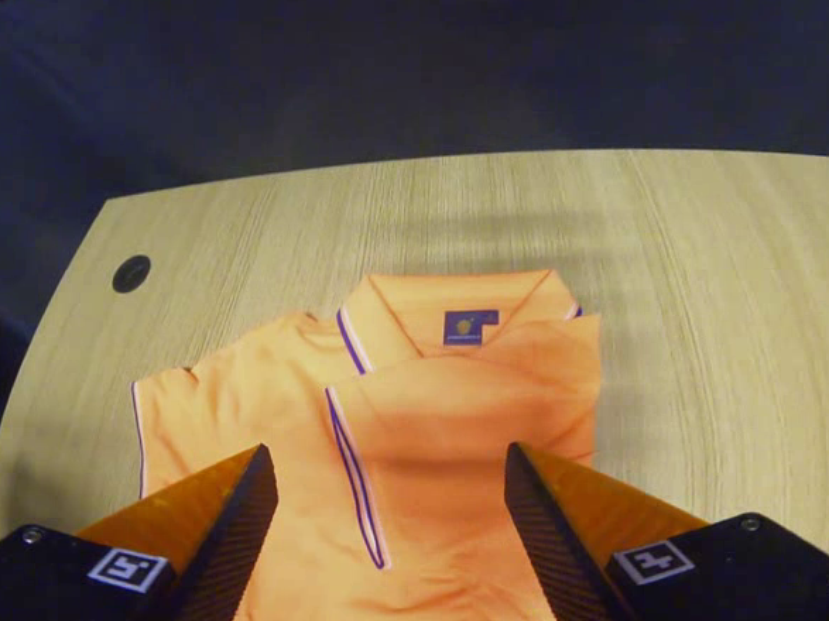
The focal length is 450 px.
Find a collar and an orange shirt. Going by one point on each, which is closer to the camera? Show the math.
Collar: at (408, 316), depth ≈ 34.4 cm
Orange shirt: at (396, 467), depth ≈ 26.9 cm
Comparison: 26.9 < 34.4
Closer: orange shirt
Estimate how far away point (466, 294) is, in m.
0.34
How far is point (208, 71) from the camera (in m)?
0.35
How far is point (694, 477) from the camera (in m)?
0.21
